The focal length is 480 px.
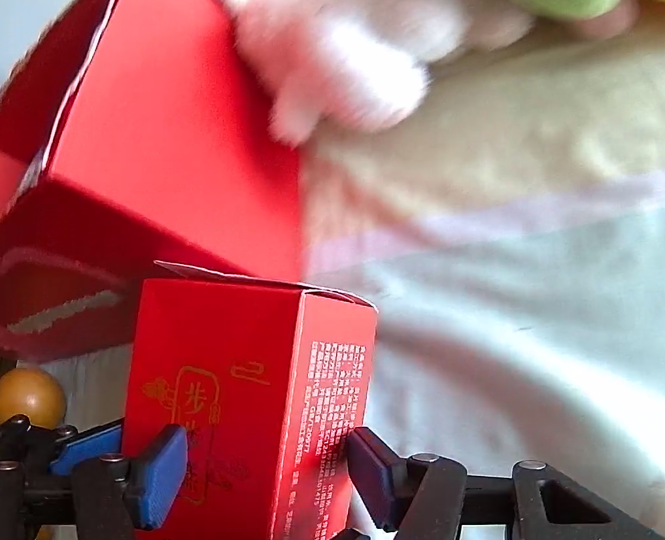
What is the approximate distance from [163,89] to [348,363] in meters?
0.126

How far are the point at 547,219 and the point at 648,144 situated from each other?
0.052m

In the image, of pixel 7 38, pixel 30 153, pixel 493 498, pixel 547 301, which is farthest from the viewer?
pixel 7 38

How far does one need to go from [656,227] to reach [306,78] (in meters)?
0.143

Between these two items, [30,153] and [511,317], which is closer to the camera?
[511,317]

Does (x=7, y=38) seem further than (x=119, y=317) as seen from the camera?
Yes

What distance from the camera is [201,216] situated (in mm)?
178

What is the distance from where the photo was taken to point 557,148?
0.173 meters

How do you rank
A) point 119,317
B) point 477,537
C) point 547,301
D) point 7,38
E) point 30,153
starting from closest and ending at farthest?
point 477,537 < point 547,301 < point 119,317 < point 30,153 < point 7,38

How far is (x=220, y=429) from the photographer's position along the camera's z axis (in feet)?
0.397

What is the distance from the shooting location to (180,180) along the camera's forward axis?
0.567 feet

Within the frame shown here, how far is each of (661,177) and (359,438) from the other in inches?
5.45

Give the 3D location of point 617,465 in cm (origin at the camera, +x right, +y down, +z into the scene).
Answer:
(9.0, 5.6, 12.3)

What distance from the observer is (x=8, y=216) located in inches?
5.64

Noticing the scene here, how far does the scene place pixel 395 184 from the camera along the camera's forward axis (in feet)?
0.695

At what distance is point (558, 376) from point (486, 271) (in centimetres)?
4.7

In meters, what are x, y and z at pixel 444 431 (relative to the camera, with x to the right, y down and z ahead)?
(0.040, 0.055, 0.161)

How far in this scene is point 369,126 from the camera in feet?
0.584

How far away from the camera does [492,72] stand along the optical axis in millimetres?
202

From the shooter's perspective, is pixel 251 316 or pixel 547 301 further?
pixel 547 301

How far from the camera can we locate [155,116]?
0.551 feet

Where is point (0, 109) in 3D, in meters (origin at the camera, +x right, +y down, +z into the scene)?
(-0.260, -0.138, 0.312)

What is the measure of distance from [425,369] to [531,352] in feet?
0.132
